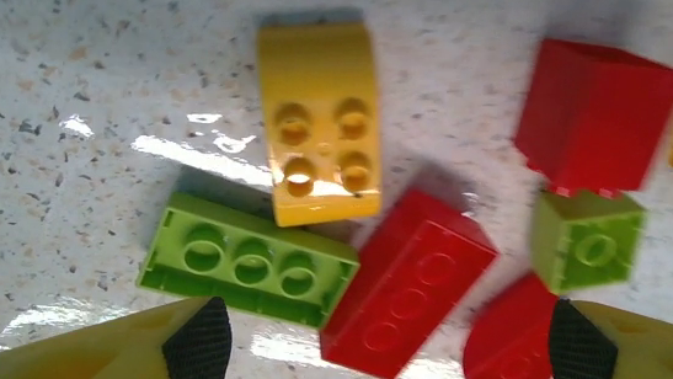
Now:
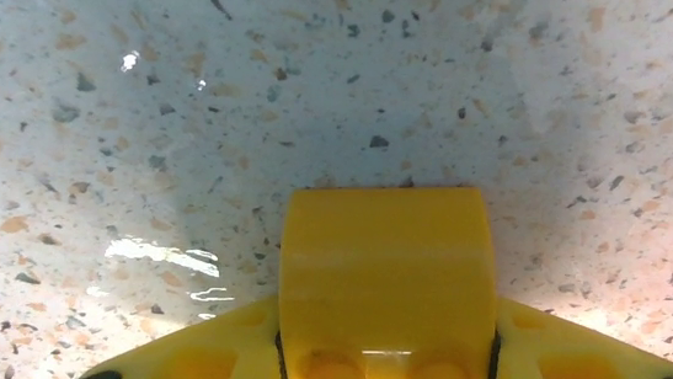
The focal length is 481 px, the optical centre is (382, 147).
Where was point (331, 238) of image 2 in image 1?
[279, 38]
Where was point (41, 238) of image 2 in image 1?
[94, 63]
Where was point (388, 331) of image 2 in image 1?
[314, 85]
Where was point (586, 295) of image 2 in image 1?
[438, 102]
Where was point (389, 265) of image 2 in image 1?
[312, 48]
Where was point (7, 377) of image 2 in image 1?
[57, 184]
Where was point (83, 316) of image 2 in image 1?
[115, 128]
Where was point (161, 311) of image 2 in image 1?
[169, 122]
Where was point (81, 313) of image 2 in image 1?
[115, 125]
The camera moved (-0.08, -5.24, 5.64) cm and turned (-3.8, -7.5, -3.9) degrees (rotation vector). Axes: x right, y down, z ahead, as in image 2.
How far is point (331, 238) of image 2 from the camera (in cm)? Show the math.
In image 1: (279, 38)
Lens distortion: small
Without the rotation = (279, 38) rotated by (3.8, 7.5, 3.9) degrees = (351, 2)
Disparity in y = 2 − 238 = -236 px
Pixels from centre = 2 − 147 = -145 px
Depth = (focal length × move down − pixels from centre × move ahead) / disparity = (481 × (-5.24) − (-145) × 5.64) / (-236) = (-2520.44 − (-817.8)) / (-236) = -1702.64 / (-236) = 7.2 cm
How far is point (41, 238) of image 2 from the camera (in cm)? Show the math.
In image 1: (94, 63)
Lens distortion: small
Without the rotation = (94, 63) rotated by (3.8, 7.5, 3.9) degrees = (177, 20)
Disparity in y = 20 − 238 = -218 px
Pixels from centre = 20 − 147 = -127 px
Depth = (focal length × move down − pixels from centre × move ahead) / disparity = (481 × (-5.24) − (-127) × 5.64) / (-218) = (-2520.44 − (-716.28)) / (-218) = -1804.16 / (-218) = 8.3 cm
